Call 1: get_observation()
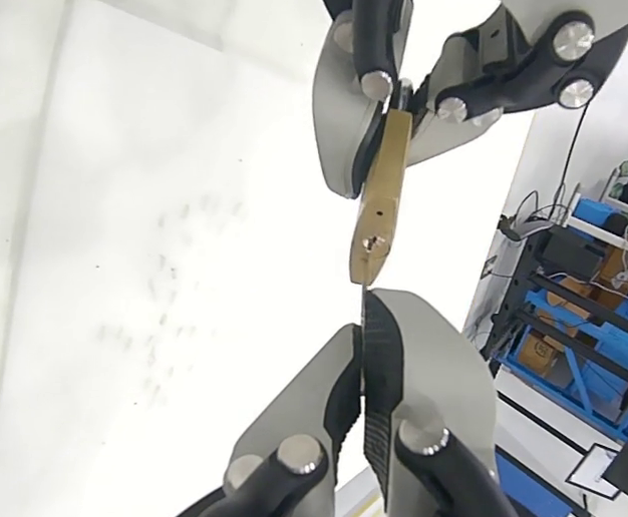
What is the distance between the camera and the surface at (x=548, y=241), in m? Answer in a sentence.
The surface at (x=548, y=241) has a depth from the camera of 2.41m.
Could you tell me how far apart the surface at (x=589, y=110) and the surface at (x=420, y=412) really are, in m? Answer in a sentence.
The estimated distance from the surface at (x=420, y=412) to the surface at (x=589, y=110) is 2.98m.
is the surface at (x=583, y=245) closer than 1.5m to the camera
No
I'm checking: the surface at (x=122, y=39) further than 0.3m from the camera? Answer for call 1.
No
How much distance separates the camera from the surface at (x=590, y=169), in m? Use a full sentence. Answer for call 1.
The camera's distance to the surface at (x=590, y=169) comes out to 3.03m.
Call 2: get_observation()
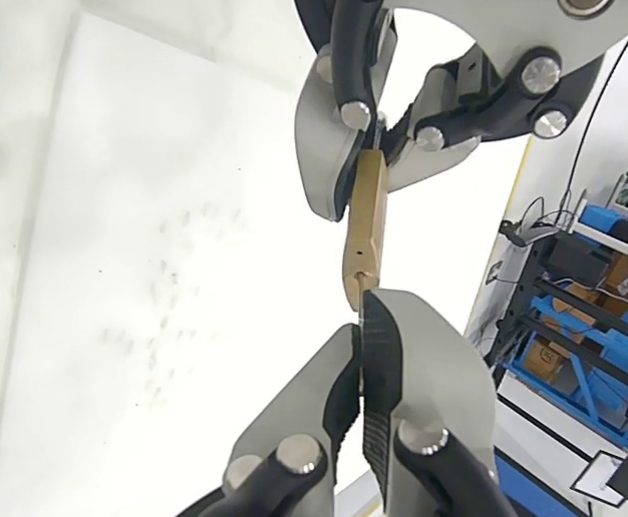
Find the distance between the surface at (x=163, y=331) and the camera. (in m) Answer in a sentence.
The estimated depth of the surface at (x=163, y=331) from the camera is 0.29m.
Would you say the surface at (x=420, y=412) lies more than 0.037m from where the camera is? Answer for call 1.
Yes
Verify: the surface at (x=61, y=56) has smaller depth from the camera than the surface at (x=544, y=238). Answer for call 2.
Yes
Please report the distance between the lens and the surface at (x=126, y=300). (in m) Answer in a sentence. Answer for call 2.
The image puts the surface at (x=126, y=300) at a depth of 0.26m.
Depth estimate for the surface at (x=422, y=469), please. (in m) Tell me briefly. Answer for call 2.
From the lens, the surface at (x=422, y=469) is about 0.08m away.
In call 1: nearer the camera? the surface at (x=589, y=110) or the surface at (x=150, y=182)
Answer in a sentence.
The nearer to the camera, of the surface at (x=589, y=110) and the surface at (x=150, y=182), is the surface at (x=150, y=182).
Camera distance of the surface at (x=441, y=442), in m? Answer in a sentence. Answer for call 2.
Looking through the camera, the surface at (x=441, y=442) is about 0.08m away.
